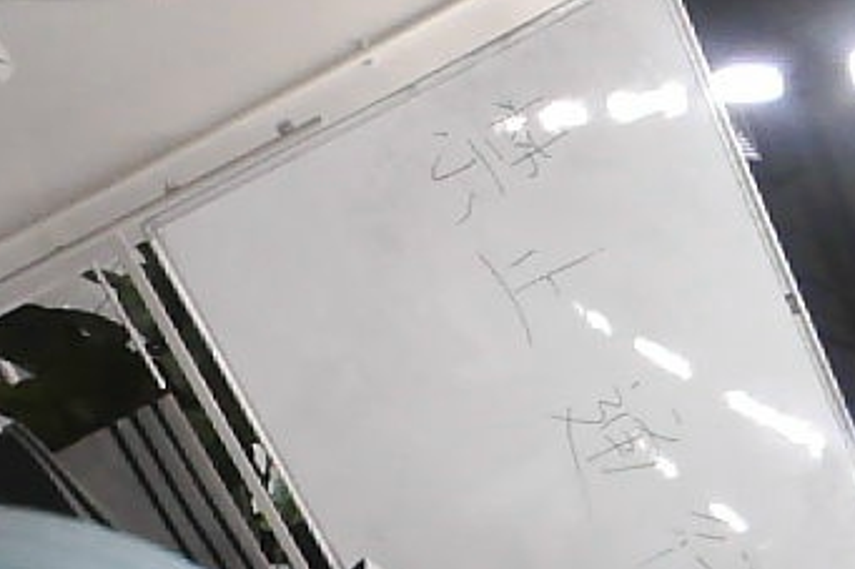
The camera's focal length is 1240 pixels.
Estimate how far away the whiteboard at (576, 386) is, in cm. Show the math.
True size ≈ 85.1 cm
Endpoints: (314, 518), (790, 280)
Size in the image = sqrt((790 - 314)^2 + (518 - 280)^2) = 532 px
Depth = focal length * true size / size in the image = 1240 * 85.1 / 532 = 198.4 cm
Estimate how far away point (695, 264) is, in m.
1.98
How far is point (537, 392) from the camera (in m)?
2.00
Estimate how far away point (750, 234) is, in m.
1.97
